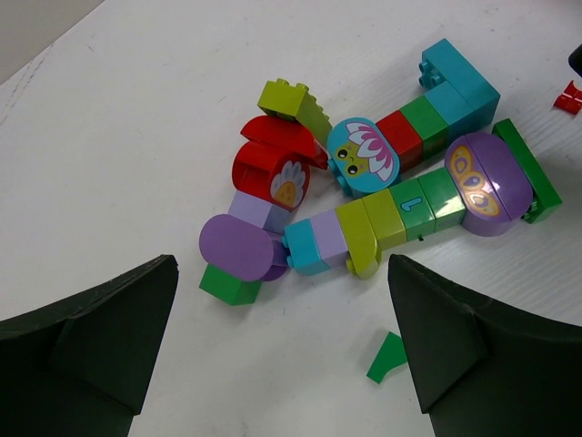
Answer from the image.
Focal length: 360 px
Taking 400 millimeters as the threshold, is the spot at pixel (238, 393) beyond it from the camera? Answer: No
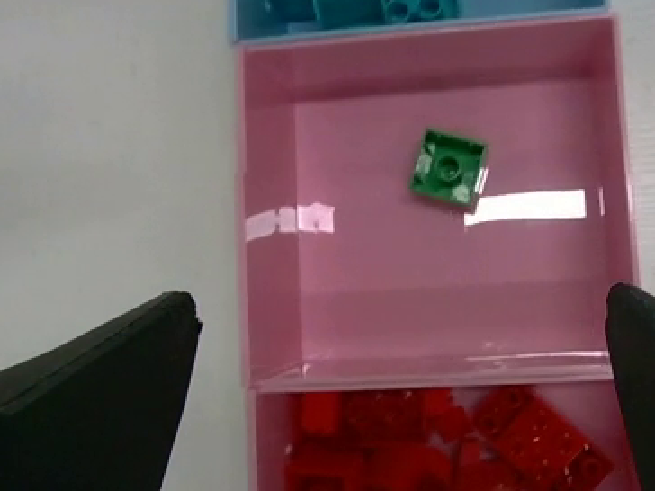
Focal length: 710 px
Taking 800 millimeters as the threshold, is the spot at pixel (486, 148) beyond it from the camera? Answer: No
